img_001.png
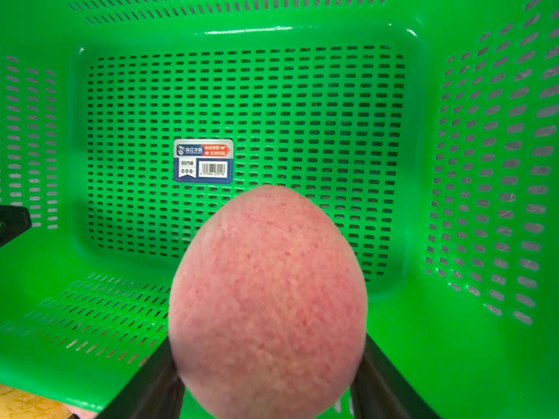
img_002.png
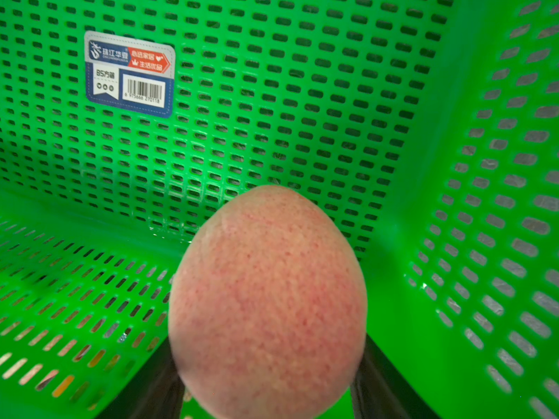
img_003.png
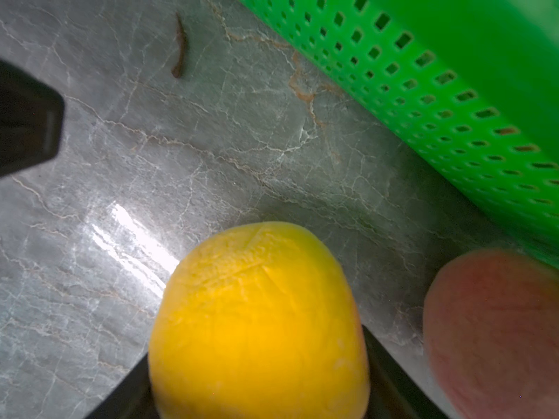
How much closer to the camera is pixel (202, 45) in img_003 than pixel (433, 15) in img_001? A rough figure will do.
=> 1 in
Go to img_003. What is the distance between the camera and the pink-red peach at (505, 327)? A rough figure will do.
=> 4 in
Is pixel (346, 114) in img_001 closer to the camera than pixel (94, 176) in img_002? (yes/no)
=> no
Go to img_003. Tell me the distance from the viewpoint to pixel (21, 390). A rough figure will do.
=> 5 in
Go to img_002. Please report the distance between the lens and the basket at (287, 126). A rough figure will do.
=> 5 in
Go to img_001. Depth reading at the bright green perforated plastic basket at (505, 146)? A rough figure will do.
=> 5 in
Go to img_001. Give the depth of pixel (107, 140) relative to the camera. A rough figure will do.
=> 8 in
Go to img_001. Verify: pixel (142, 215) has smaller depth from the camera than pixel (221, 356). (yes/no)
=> no
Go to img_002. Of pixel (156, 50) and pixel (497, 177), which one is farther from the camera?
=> pixel (156, 50)
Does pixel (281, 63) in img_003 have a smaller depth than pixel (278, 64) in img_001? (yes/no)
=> yes
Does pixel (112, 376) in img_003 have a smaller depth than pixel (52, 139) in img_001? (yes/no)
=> yes
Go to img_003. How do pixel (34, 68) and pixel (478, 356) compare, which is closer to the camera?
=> pixel (478, 356)
